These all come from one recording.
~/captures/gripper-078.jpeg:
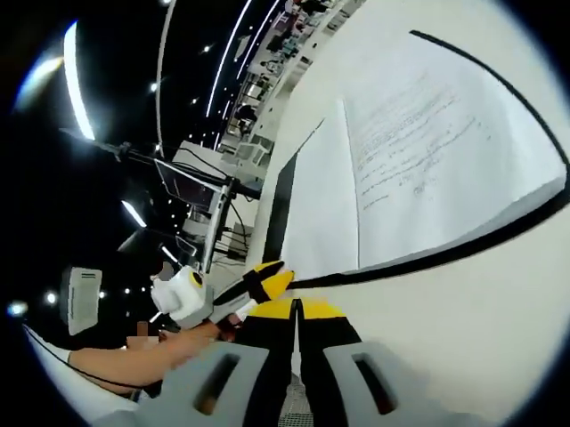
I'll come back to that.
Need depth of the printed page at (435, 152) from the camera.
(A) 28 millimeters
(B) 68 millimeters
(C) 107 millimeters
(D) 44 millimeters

(C) 107 millimeters

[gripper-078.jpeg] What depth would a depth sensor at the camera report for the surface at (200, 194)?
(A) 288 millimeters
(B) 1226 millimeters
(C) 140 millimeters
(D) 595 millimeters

(D) 595 millimeters

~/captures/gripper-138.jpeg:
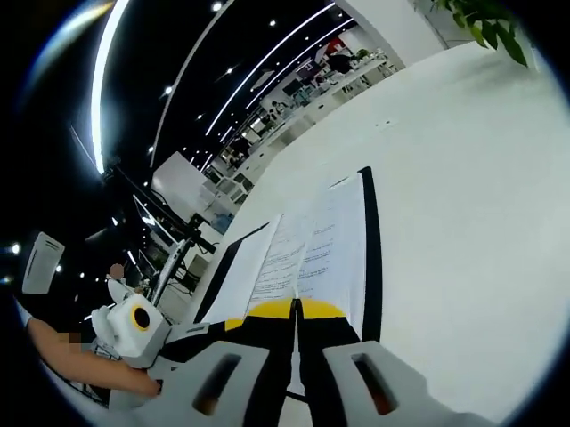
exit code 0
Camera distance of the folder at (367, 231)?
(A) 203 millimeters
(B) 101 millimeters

(A) 203 millimeters

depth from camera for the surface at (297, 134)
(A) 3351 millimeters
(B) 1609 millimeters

(A) 3351 millimeters

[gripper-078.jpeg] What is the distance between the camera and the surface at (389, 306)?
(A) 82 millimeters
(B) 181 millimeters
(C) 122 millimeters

(C) 122 millimeters

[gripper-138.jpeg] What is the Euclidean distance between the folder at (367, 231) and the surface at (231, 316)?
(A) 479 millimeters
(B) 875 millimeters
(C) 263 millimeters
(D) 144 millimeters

(C) 263 millimeters

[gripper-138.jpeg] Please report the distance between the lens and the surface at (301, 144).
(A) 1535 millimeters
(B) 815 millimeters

(B) 815 millimeters

